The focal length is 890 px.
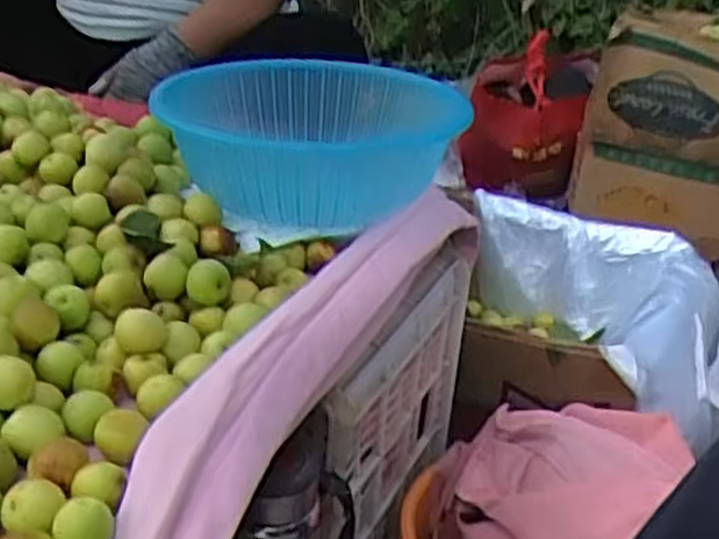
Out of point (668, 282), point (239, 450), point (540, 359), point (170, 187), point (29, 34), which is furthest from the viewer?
point (29, 34)

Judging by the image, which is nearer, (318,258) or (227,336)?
(227,336)

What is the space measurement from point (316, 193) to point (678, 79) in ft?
3.39

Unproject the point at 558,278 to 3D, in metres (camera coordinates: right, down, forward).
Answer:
(0.300, 0.013, 1.348)

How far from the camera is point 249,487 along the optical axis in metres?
0.54

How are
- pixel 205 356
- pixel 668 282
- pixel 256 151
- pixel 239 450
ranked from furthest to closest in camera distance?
1. pixel 668 282
2. pixel 256 151
3. pixel 205 356
4. pixel 239 450

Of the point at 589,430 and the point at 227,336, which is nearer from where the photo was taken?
the point at 227,336

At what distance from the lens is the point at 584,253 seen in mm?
1324

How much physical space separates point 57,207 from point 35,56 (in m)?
0.93

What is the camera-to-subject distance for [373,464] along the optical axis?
80.7cm

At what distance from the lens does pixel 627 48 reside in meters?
1.62

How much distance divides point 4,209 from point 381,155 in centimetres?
31.5

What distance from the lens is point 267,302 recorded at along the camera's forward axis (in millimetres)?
682

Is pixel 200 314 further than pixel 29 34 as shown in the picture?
No

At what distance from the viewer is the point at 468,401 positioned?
1.06 metres

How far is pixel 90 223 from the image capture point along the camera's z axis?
0.72 m

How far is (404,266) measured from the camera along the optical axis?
2.471 ft

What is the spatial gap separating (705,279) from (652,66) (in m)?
0.57

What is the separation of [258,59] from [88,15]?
2.067ft

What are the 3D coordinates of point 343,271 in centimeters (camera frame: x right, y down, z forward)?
(-1.3, 0.1, 71.9)

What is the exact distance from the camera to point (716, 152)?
5.356 feet

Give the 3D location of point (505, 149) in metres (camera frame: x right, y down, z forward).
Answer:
(0.311, -0.256, 1.900)

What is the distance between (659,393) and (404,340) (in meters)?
0.38
